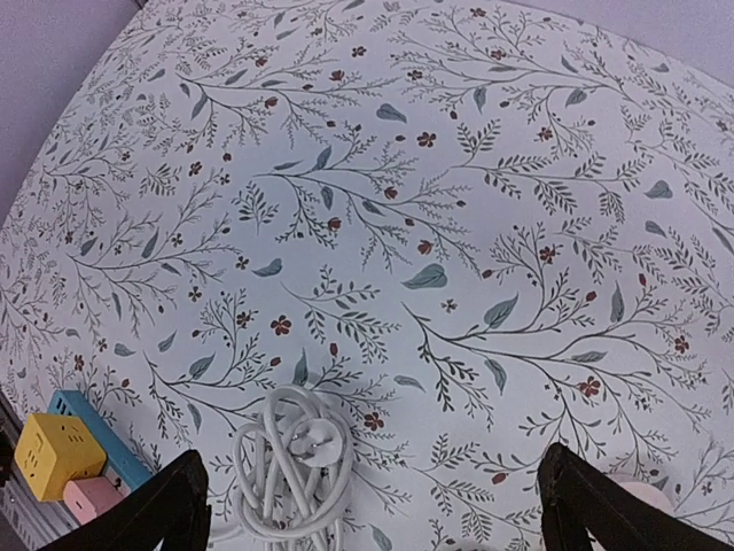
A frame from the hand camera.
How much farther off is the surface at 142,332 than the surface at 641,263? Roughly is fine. Around 7 cm deeper.
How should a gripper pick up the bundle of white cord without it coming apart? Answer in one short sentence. Close the jaws around several loops at once near the middle of the bundle and lift slowly.
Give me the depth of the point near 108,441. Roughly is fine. About 29 cm from the camera.
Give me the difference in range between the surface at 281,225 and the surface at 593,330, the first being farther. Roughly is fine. About 7 cm further away.
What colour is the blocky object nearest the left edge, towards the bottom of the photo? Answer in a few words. Yellow
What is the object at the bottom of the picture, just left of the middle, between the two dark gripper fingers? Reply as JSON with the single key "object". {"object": "bundle of white cord"}
